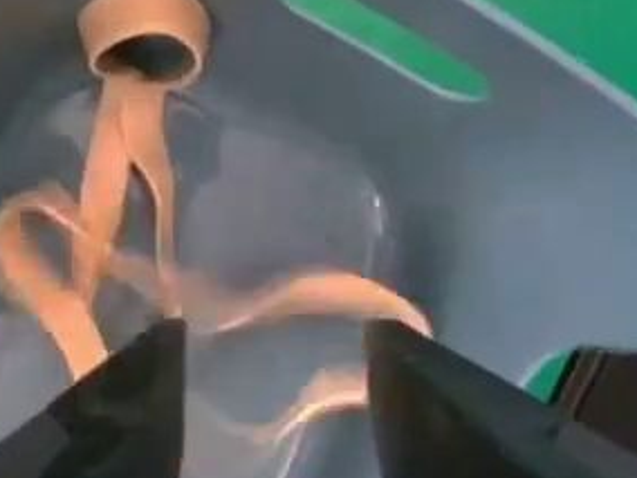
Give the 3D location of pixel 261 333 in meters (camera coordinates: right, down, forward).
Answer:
(-0.022, 0.034, 0.267)

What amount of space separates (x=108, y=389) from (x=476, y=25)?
0.115 m

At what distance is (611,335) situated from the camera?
0.663 feet

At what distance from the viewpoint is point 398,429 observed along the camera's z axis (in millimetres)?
91

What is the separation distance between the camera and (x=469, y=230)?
24.8cm

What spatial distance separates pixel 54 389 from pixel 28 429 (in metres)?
0.188

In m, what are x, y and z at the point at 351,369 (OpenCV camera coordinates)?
(0.011, 0.048, 0.279)

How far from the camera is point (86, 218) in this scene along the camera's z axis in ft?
0.761

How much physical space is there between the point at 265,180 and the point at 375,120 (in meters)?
0.050

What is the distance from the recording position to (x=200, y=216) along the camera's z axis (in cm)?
25.2

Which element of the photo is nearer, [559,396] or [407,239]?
[407,239]

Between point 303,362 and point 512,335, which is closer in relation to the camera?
point 512,335

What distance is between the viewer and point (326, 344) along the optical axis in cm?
27.5

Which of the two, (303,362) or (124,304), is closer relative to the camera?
(124,304)

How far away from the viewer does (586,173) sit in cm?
19.3

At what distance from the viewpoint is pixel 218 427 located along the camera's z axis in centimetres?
26.7

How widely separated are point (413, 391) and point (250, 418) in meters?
0.195

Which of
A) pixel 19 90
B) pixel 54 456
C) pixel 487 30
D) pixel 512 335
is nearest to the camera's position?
pixel 54 456

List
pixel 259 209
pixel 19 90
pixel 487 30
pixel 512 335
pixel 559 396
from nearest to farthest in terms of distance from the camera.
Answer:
pixel 487 30 → pixel 19 90 → pixel 512 335 → pixel 259 209 → pixel 559 396

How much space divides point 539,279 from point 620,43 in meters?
0.144

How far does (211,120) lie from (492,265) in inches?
4.07

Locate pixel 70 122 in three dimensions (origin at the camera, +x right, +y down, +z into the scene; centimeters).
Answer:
(-8.2, -3.9, 23.1)

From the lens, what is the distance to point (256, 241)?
0.859ft
